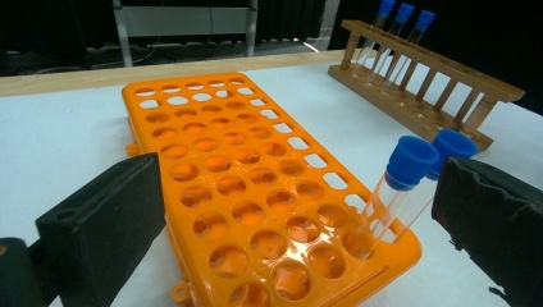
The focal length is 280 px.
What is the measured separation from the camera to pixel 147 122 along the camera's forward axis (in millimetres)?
212

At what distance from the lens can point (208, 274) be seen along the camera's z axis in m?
0.127

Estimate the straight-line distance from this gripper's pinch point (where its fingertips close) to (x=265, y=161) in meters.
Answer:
0.083

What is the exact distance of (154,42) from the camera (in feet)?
6.495

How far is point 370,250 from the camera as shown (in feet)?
0.480

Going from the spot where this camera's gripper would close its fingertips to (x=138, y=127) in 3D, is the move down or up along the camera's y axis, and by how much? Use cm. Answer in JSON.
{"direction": "up", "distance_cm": 2.7}

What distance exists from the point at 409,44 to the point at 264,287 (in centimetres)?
35.7

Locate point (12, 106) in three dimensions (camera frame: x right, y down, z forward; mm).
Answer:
(-265, -49, 282)

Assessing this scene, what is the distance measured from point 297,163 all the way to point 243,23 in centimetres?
180.1

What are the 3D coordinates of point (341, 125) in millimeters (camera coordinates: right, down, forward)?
(85, -35, 340)

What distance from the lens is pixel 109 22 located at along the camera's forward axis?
6.019ft

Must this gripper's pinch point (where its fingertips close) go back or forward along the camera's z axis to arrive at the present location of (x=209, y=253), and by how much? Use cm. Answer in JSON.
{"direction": "forward", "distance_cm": 2.2}

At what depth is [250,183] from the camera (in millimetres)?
176

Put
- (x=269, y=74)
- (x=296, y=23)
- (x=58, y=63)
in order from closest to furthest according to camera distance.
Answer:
(x=269, y=74) < (x=58, y=63) < (x=296, y=23)

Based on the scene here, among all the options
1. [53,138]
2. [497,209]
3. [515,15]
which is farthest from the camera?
[515,15]

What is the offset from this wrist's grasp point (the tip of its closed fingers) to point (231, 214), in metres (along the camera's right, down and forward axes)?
(-0.032, 0.026, 0.042)

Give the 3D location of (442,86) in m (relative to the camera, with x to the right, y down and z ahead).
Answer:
(0.302, -0.120, 0.489)

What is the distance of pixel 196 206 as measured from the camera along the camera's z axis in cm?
16.6

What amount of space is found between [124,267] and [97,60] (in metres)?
2.073

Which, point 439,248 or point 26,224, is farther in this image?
point 439,248

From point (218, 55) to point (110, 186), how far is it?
217.2 cm

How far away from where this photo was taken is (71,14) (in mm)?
1254

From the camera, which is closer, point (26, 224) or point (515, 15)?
point (26, 224)

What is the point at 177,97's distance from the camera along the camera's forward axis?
0.251m

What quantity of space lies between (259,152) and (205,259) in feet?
0.291

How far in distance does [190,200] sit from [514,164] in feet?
1.223

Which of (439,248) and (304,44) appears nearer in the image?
(439,248)
